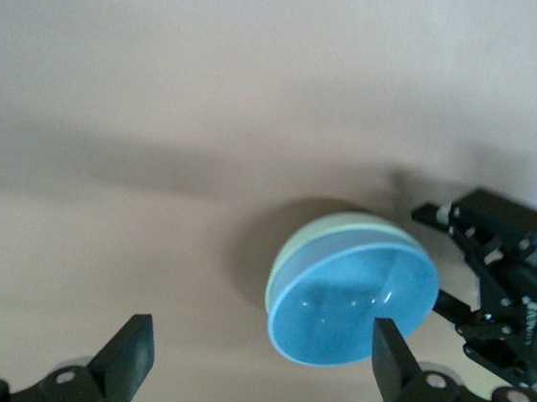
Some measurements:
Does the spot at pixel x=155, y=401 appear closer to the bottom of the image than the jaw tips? Yep.
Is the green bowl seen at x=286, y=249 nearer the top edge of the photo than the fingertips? Yep.
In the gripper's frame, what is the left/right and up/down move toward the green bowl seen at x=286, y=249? Pointing the fingers straight at the green bowl seen at x=286, y=249 calls for a shift of 10 mm to the right and 13 mm up.
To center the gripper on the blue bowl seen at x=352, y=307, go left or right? To line up with the blue bowl seen at x=352, y=307, the gripper must shift right.
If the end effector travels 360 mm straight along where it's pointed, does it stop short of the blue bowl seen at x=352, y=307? nope
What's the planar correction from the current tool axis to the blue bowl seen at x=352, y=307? To line the gripper up with the blue bowl seen at x=352, y=307 in its own frame, it should move 68 mm to the right and 50 mm down.
